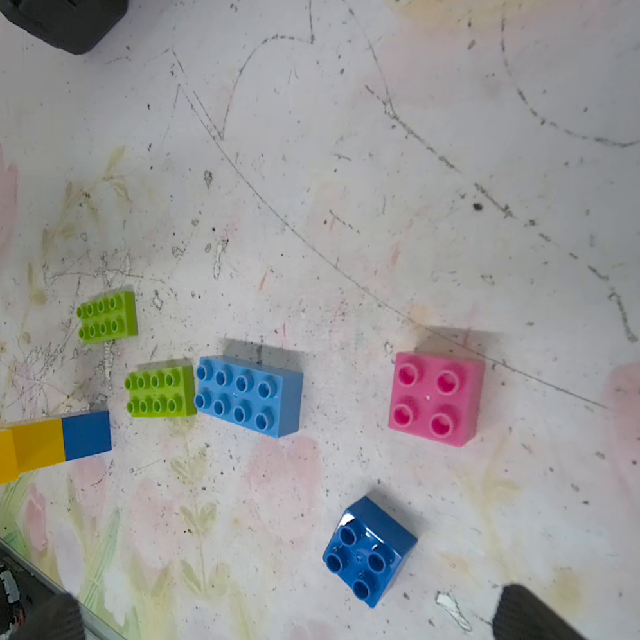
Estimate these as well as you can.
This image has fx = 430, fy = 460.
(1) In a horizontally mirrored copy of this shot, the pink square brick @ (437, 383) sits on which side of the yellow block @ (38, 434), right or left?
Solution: Left
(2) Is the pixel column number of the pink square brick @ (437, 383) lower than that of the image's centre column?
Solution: No
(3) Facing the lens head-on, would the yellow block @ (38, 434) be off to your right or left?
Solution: Right
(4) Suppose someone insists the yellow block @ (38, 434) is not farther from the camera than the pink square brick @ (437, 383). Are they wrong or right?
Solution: Wrong
